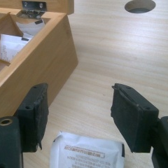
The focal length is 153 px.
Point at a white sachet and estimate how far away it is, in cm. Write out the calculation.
Position in the image: (87, 151)
Edge pixels: (50, 149), (124, 149)
Span in pixels = 124 - 50 = 74 px
Physical span ≈ 6.3 cm
Distance = focal length * physical span / span in pixels = 153 * 6.3 / 74 = 13.0 cm
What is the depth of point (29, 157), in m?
0.151
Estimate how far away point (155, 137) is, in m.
0.069
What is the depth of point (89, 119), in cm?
16.1
